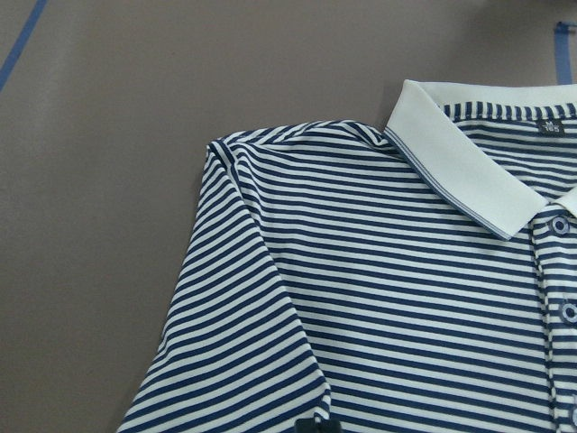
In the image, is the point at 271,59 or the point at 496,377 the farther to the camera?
the point at 271,59

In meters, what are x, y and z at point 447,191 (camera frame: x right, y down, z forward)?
(0.095, -0.016, 0.251)

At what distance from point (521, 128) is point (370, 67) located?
0.11 meters

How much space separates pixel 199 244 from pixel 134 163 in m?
0.08

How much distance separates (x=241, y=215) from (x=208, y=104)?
0.315 feet

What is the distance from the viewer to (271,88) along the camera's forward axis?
0.971ft

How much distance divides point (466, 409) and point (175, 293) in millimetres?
164

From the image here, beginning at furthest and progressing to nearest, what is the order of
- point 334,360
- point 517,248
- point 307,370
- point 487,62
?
point 487,62 > point 517,248 > point 334,360 > point 307,370

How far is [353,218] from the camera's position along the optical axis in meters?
0.25

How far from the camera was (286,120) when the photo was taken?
28.6 centimetres

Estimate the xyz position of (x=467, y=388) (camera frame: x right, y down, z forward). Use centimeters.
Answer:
(9.1, 8.6, 21.3)

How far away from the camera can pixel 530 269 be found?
23.8 centimetres

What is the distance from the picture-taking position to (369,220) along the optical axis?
9.94 inches

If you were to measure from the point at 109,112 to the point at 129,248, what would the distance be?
10.5 cm

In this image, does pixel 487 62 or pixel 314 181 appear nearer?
pixel 314 181

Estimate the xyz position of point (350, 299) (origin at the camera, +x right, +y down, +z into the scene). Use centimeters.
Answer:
(3.4, 4.5, 23.3)

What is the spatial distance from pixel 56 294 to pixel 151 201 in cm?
7.6

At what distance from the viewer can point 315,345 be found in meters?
0.22

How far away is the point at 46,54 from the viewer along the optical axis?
0.32 meters

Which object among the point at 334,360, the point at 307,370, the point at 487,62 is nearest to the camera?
the point at 307,370

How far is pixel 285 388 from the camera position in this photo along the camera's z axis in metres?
0.20

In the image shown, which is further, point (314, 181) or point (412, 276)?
point (314, 181)

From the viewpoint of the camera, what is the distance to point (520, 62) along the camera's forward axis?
29.8 centimetres
